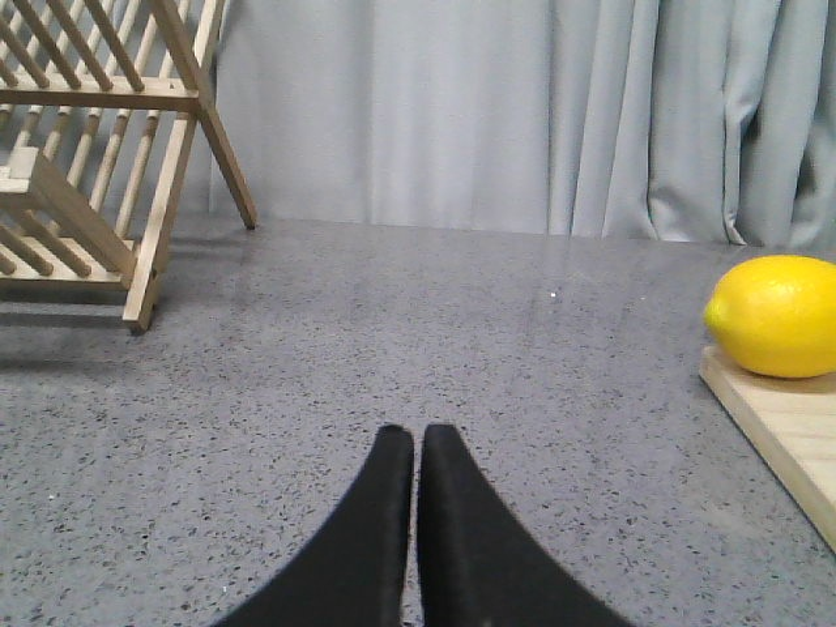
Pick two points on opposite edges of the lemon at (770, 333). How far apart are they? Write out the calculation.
Real size ≈ 6.3 cm
Opposite edges: (770, 256), (770, 375)
Size in pixels = 375 - 256 = 119 px
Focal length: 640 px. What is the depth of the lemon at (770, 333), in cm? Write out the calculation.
Depth = focal length * real size / size in pixels = 640 * 6.3 / 119 = 33.9 cm
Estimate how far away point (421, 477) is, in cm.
10.0
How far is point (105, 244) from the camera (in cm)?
38.5
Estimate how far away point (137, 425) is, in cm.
32.0
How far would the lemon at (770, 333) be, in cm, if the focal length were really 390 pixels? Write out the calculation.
Depth = focal length * real size / size in pixels = 390 * 6.3 / 119 = 20.6 cm
